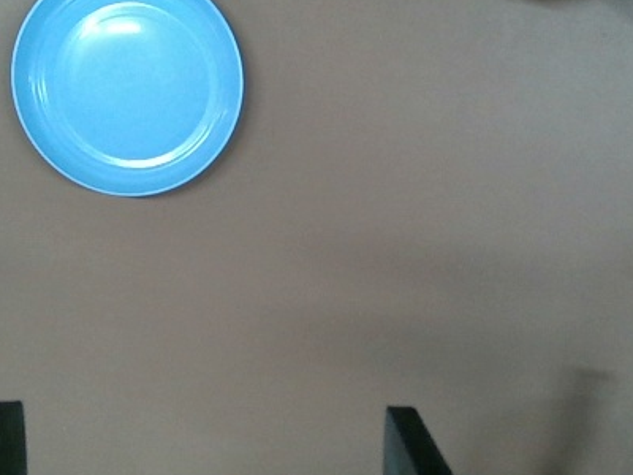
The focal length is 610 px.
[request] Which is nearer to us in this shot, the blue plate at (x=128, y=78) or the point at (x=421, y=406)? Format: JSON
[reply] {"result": "blue plate at (x=128, y=78)"}
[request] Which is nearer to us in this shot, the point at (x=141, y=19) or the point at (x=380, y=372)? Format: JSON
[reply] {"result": "point at (x=141, y=19)"}
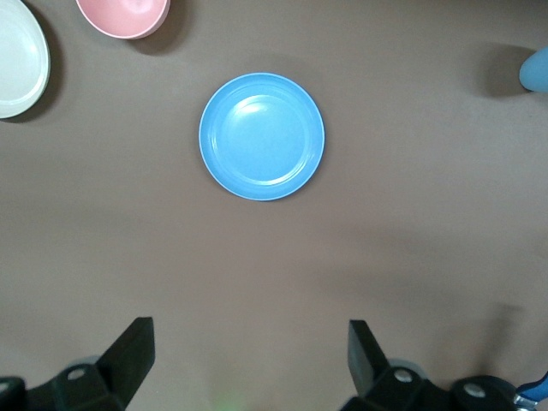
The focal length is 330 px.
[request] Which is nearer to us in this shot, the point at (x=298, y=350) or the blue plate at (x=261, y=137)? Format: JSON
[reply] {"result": "blue plate at (x=261, y=137)"}
